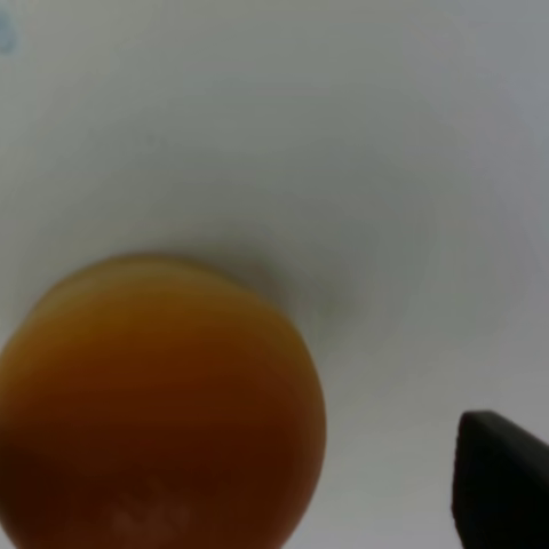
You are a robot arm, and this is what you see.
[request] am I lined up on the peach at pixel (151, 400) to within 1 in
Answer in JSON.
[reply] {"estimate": true}
